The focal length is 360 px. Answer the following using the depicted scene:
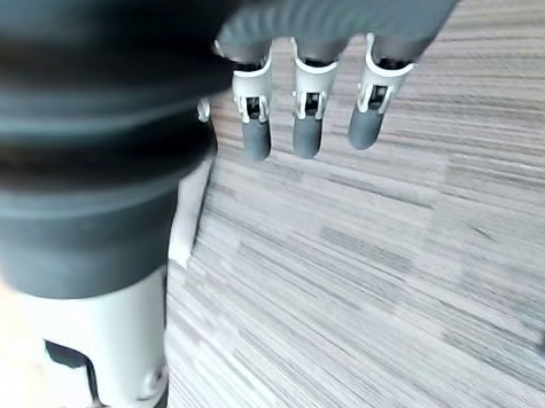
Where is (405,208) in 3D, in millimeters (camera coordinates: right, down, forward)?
(232, 9, 665)

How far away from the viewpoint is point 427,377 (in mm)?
607

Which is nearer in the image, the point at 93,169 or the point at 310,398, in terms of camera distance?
the point at 93,169

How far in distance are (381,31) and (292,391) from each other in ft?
2.655

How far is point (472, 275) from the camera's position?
1.937 ft

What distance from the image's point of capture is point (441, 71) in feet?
2.139

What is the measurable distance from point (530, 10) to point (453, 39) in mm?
102

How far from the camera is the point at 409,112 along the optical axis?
0.679 m

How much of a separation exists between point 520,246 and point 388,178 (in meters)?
0.225

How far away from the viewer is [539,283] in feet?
1.768

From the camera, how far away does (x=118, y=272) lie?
6.5 centimetres

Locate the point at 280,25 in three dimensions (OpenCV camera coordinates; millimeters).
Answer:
(1, -34, 73)

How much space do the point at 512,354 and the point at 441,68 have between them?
46.1cm

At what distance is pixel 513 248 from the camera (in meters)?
0.563

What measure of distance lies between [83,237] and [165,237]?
0.057ft

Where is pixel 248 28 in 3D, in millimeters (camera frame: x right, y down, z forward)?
(-5, -34, 73)

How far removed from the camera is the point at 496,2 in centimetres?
61.1

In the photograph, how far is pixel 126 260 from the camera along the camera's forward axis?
6.4 centimetres

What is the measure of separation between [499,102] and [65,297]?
67.3cm

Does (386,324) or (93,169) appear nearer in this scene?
(93,169)

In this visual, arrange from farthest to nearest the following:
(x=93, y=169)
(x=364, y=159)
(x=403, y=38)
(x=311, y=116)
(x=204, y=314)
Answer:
(x=204, y=314), (x=364, y=159), (x=311, y=116), (x=403, y=38), (x=93, y=169)

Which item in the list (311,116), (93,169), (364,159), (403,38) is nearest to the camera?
(93,169)
